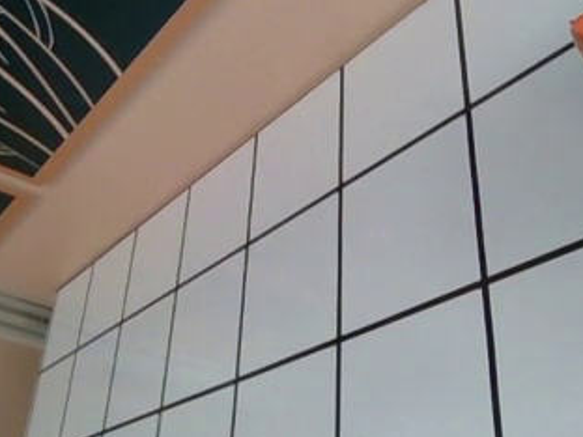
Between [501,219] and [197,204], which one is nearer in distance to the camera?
[501,219]

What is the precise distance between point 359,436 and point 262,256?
16.8 cm

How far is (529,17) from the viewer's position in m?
0.375

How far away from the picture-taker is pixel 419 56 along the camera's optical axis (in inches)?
17.30

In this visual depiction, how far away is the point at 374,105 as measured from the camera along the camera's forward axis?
459mm

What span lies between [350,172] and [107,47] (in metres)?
0.195

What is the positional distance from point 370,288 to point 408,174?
6.6 centimetres

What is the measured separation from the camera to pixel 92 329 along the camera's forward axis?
0.715 metres

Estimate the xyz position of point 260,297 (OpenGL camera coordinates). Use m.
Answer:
(-0.021, -0.052, -0.486)

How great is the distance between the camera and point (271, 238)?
0.502m

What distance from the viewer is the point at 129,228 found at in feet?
2.359

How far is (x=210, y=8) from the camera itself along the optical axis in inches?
18.68

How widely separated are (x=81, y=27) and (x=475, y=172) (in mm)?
285

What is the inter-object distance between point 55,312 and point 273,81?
1.476ft

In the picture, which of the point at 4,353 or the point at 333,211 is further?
the point at 4,353

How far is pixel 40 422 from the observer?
0.747m

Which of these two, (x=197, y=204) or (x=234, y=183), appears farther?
(x=197, y=204)

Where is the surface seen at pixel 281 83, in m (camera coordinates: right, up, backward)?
(-0.008, 0.097, -0.529)

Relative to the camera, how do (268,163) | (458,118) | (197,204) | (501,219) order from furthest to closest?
(197,204) > (268,163) > (458,118) > (501,219)

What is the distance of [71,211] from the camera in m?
0.698

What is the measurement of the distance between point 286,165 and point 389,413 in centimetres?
21.6

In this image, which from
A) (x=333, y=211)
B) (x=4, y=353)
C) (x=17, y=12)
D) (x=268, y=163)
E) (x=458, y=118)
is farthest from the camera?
(x=4, y=353)

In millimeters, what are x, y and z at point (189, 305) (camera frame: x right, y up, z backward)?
(-79, -67, -566)
